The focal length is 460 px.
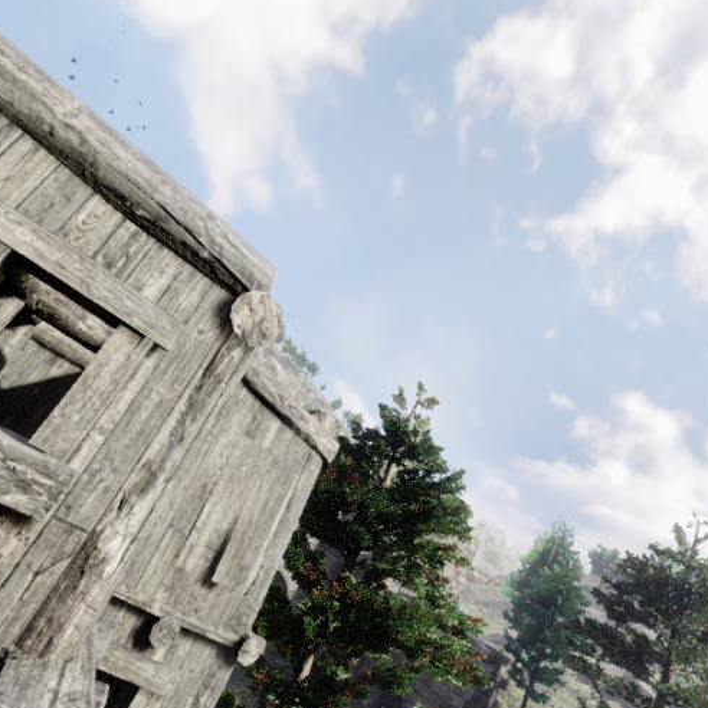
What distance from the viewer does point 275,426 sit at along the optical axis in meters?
6.10

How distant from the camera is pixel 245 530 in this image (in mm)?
5565

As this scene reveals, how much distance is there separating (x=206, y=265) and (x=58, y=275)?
0.94 metres

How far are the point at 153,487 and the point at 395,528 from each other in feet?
22.4

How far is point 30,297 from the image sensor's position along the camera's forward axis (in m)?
6.77

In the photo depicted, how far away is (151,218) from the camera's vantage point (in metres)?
3.32

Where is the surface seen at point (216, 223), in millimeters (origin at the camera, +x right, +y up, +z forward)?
(-1034, 968, 3602)

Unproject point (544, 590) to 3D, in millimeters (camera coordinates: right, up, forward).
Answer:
(10053, -12526, 23090)

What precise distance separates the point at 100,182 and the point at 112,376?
1.30 meters

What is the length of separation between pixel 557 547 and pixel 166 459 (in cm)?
3932

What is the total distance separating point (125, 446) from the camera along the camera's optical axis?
3.01 m

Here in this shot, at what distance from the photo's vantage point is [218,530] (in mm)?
5449

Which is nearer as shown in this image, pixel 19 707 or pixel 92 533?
pixel 19 707

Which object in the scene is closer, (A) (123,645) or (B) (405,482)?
(A) (123,645)

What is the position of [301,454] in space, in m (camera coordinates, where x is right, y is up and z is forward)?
(-0.71, -1.38, 6.21)

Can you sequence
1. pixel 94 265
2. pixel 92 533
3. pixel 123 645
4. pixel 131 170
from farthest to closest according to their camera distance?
pixel 123 645 > pixel 131 170 > pixel 94 265 > pixel 92 533

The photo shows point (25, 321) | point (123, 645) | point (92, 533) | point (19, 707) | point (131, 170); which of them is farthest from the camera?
point (25, 321)

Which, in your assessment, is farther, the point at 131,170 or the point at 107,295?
the point at 131,170

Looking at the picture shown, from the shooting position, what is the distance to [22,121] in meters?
3.01

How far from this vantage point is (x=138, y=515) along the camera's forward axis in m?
2.96

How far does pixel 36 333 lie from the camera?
34.6 ft

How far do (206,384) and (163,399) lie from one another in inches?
11.9

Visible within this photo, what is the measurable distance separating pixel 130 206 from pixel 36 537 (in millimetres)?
2178
